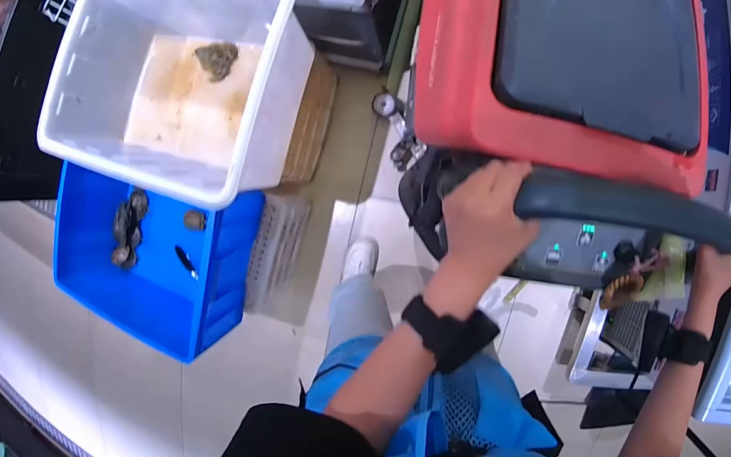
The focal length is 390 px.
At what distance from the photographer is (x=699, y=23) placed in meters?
0.348

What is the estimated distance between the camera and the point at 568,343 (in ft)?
4.069

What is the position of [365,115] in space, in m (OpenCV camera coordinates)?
(-0.002, -0.359, 1.188)

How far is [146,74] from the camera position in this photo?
3.166ft

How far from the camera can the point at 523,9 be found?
363mm

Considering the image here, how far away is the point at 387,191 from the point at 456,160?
774 millimetres

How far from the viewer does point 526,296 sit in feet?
4.045

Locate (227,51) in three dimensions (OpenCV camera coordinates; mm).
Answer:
(-390, -476, 932)

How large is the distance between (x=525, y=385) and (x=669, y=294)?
3.417 ft

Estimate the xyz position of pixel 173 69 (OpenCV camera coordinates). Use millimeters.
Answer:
(-589, -462, 987)

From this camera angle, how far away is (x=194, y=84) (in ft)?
3.260

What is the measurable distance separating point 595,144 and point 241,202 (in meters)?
0.751

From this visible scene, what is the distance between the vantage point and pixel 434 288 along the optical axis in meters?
0.324

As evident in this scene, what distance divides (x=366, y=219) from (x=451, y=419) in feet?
2.954

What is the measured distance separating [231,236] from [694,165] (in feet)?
2.902

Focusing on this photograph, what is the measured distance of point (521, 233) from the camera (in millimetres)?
301

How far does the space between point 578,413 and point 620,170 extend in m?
1.353

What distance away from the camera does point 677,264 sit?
0.372m
